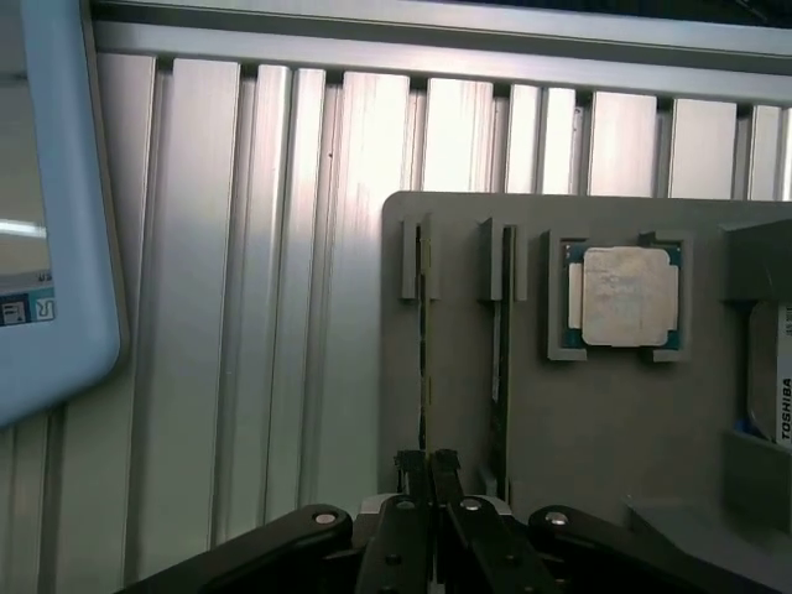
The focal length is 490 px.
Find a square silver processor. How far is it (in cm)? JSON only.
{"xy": [623, 287], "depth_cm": 21.1}
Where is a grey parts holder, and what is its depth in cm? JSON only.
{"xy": [609, 427], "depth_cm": 22.4}
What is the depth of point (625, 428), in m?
0.224
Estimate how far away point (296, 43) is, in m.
0.229
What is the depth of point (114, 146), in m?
0.224
